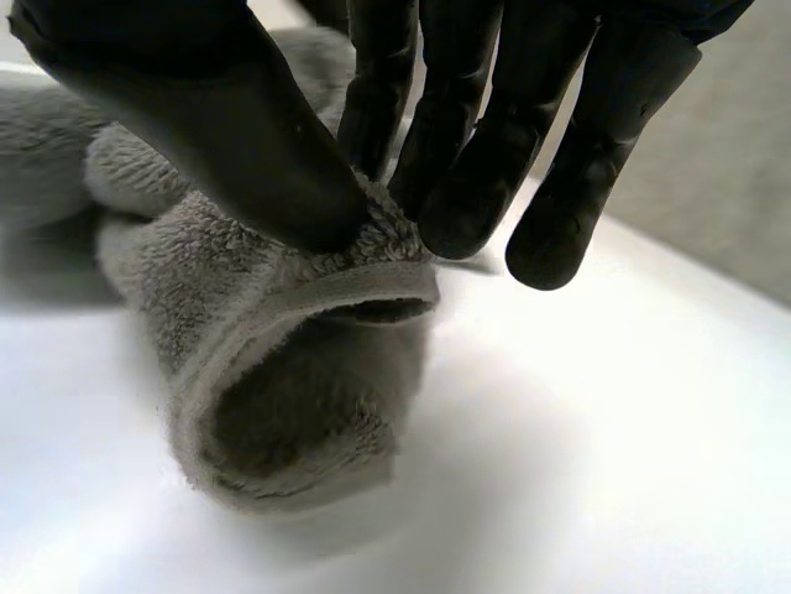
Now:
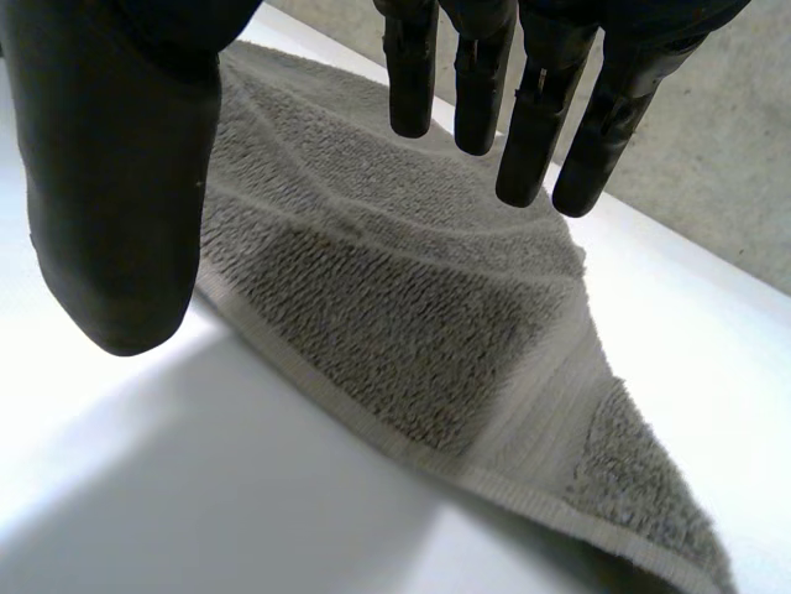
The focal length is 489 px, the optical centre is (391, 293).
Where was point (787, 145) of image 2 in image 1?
out of view
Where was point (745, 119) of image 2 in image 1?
out of view
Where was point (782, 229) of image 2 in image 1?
out of view
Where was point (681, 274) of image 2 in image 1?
out of view
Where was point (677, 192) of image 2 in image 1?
out of view
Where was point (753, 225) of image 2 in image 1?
out of view
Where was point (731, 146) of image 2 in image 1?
out of view
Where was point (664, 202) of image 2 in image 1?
out of view
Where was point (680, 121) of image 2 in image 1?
out of view
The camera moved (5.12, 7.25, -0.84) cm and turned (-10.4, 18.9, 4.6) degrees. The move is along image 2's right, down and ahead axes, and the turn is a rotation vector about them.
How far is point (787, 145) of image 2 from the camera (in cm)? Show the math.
Match in image 1: out of view, so can't triangulate
Depth by eye ≈ 53.4 cm
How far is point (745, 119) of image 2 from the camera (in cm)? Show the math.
Match in image 1: out of view, so can't triangulate
Depth by eye ≈ 54.4 cm
